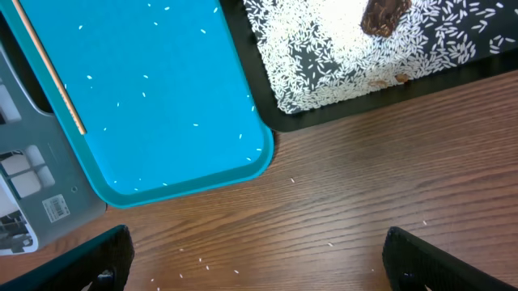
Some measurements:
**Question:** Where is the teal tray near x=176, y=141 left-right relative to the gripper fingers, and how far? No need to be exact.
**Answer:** Left by 11 centimeters

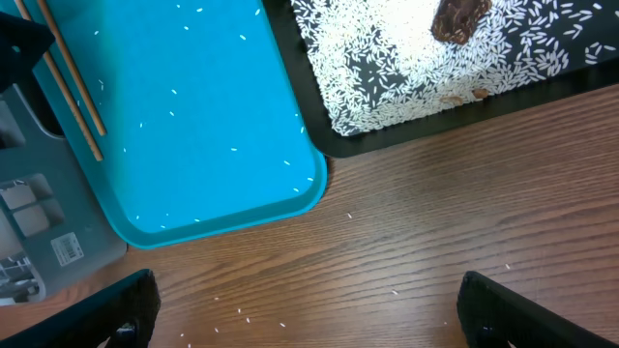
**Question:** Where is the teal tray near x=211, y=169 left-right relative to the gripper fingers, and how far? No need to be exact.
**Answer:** Left by 11 centimeters

